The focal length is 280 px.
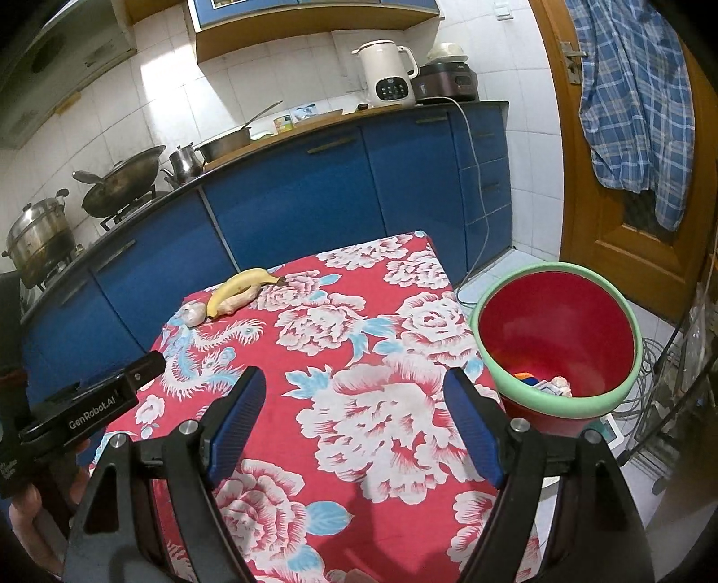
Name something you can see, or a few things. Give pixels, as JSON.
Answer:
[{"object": "wooden door", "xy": [630, 228]}]

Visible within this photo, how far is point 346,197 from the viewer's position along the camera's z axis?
2.515 feet

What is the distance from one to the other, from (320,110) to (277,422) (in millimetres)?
1269

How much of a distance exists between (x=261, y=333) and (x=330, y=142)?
56.3 centimetres

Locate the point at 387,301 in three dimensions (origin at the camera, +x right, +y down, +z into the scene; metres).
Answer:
(0.040, 0.006, 0.368)

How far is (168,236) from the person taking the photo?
1.850 ft

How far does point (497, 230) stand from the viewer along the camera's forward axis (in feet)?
3.920

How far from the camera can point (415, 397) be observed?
0.238 m

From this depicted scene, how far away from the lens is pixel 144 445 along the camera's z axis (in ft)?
0.201

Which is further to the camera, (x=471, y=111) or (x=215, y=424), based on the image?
(x=471, y=111)

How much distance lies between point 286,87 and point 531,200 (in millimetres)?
1251

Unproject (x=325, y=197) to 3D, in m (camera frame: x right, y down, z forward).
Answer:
(-0.090, -0.279, 0.735)

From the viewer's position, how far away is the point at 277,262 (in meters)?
0.747

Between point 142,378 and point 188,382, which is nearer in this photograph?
point 142,378

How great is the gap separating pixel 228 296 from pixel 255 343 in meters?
0.157

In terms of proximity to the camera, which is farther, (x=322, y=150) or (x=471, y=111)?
(x=471, y=111)

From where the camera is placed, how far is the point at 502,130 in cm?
96.1

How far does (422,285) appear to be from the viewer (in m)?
0.374
